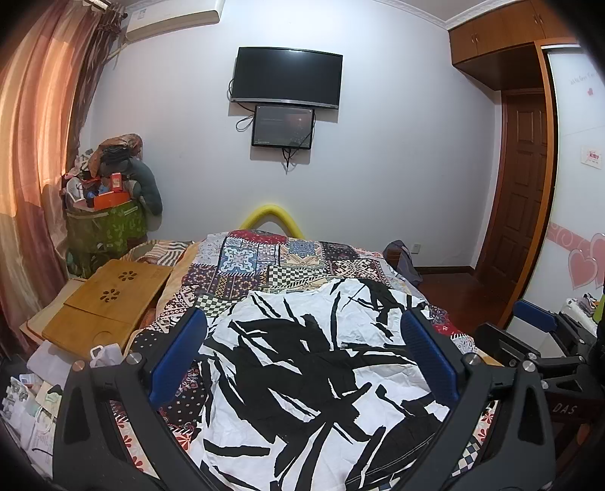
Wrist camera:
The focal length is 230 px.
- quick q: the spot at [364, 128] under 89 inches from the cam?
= Yep.
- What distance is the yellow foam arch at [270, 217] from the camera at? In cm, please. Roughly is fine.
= 168
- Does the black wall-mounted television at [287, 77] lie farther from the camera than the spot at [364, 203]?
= Nope.
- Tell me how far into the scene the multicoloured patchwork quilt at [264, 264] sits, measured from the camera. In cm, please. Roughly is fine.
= 81
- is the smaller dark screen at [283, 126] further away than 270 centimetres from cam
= Nope.
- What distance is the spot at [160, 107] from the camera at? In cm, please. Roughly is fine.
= 128
